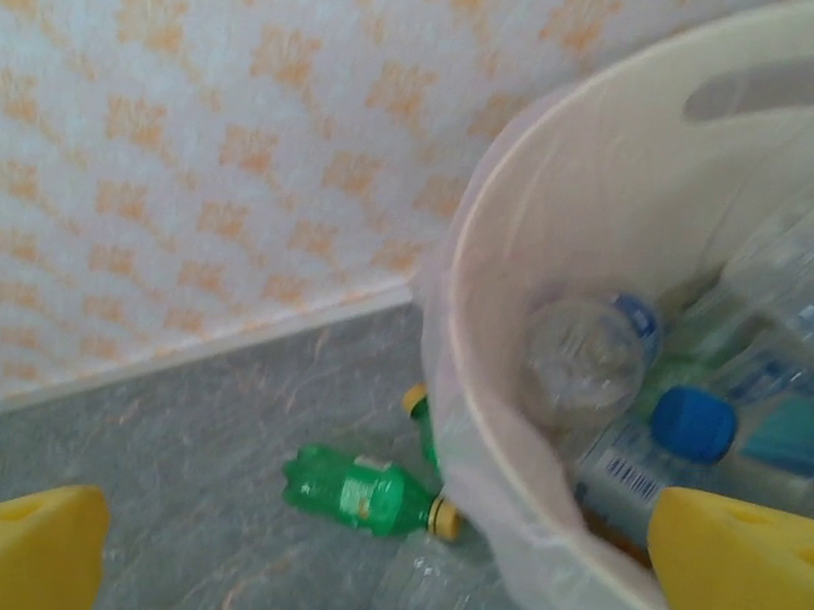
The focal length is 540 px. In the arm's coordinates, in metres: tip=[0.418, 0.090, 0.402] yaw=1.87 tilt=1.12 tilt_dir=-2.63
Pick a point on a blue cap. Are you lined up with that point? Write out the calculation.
Blue cap: at (693, 424)
Going straight down, the gripper lands at: (516, 599)
Error right in the picture ≈ 0.077 m
Error up in the picture ≈ 0.067 m
Picture right, in the arm's axes = (cos(yaw), sin(yaw)) = (cos(1.87), sin(1.87)) = (-0.295, 0.956)
Picture up, in the arm's axes = (-sin(yaw), cos(yaw)) = (-0.956, -0.295)
Move = error right × picture right + error up × picture up = 0.077 × (-0.295, 0.956) + 0.067 × (-0.956, -0.295) = (-0.087, 0.054) m
Target = tip + move = (0.418, 0.090) + (-0.087, 0.054) = (0.331, 0.144) m
Length of the move = √((-0.087)² + 0.054²) = 0.102 m
Lined up (within 0.02 m)? 0.102 ≥ 0.02, so no
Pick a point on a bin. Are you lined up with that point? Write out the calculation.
Bin: at (635, 176)
Going straight down, the gripper lands at: (516, 599)
Error right in the picture ≈ 0.091 m
Error up in the picture ≈ 0.206 m
Picture right, in the arm's axes = (cos(yaw), sin(yaw)) = (cos(1.87), sin(1.87)) = (-0.295, 0.956)
Picture up, in the arm's axes = (-sin(yaw), cos(yaw)) = (-0.956, -0.295)
Move = error right × picture right + error up × picture up = 0.091 × (-0.295, 0.956) + 0.206 × (-0.956, -0.295) = (-0.224, 0.026) m
Target = tip + move = (0.418, 0.090) + (-0.224, 0.026) = (0.194, 0.116) m
Length of the move = √((-0.224)² + 0.026²) = 0.226 m
Lined up (within 0.02 m)? 0.226 ≥ 0.02, so no
